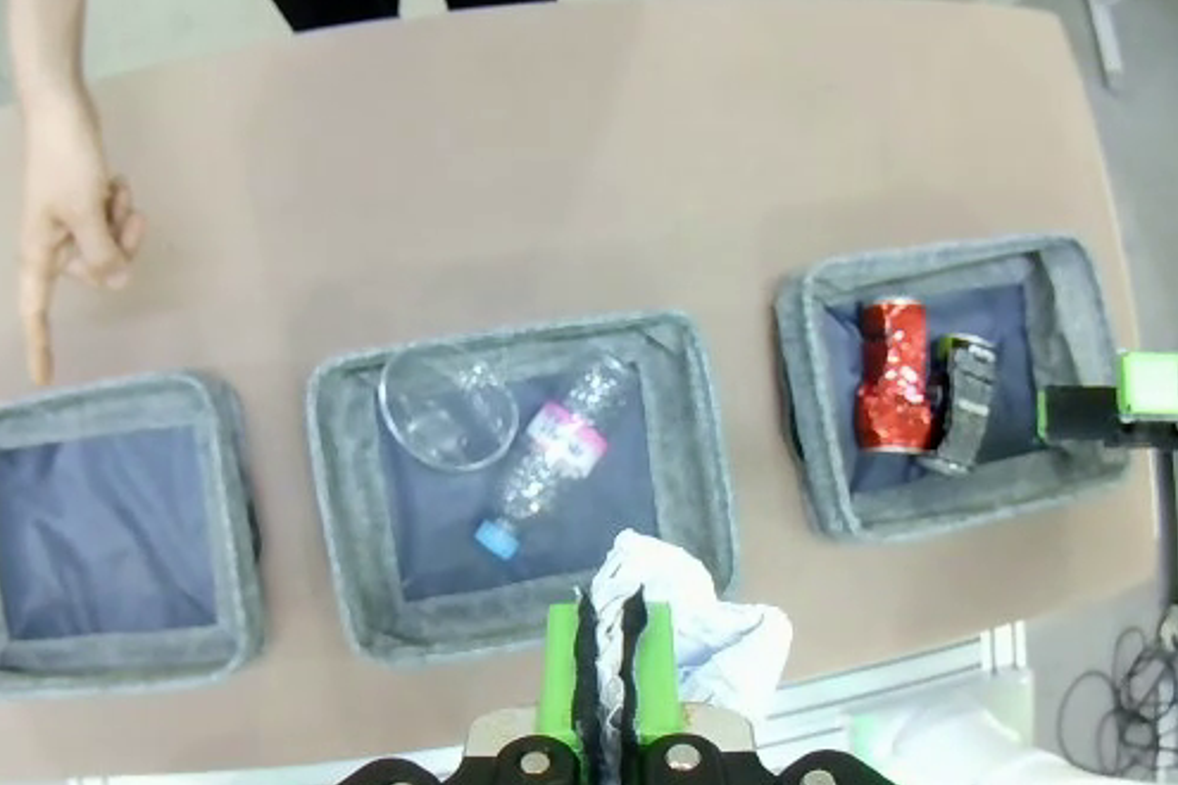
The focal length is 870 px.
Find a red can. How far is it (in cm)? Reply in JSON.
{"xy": [895, 412], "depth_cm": 64.3}
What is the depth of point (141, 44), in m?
1.503
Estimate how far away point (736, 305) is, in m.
0.691
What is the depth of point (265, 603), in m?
0.651
